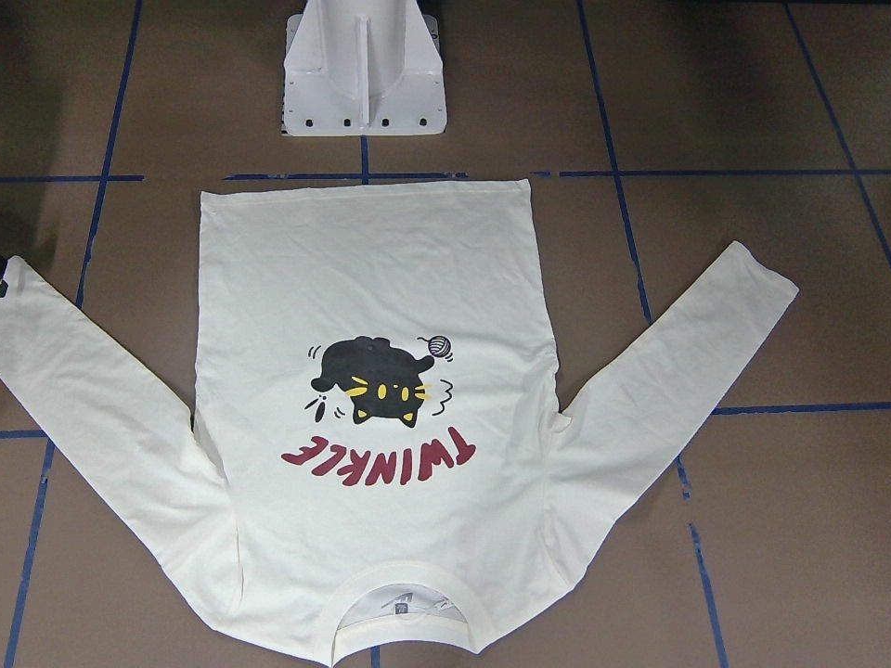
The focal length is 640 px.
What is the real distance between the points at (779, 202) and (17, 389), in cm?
114.4
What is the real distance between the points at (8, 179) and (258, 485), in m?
0.623
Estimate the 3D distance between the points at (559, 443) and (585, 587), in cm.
17.2
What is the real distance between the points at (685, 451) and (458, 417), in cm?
30.1
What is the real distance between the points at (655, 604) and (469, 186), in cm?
63.4
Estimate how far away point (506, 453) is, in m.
0.816
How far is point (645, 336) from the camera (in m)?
0.897
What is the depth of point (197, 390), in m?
0.842
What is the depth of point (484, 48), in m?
1.126
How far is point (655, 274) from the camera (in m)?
0.956
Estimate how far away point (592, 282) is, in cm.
93.5
